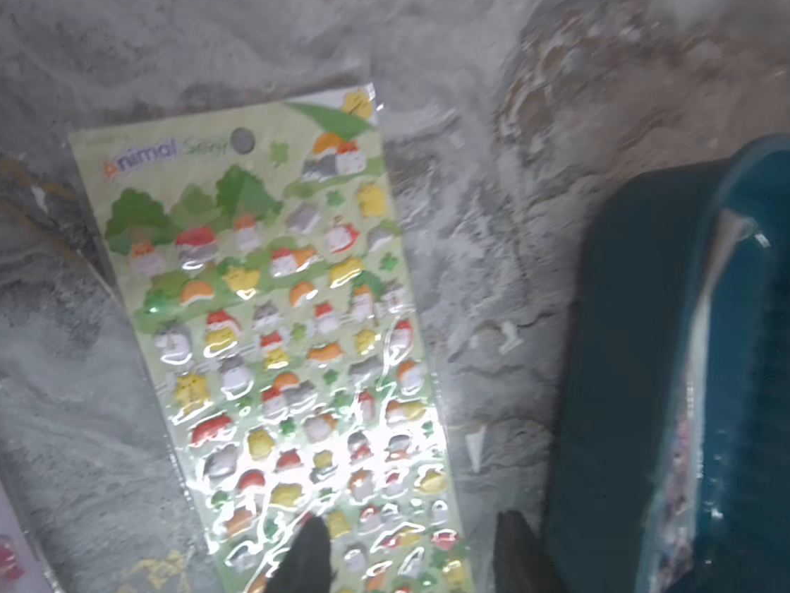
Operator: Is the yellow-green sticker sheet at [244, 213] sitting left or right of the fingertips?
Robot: left
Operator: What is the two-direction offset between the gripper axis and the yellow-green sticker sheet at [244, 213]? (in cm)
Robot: left 5.8cm; up 3.0cm
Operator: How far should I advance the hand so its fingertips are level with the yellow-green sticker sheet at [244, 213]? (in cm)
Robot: 9.0cm
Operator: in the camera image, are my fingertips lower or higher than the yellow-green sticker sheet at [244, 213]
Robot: lower
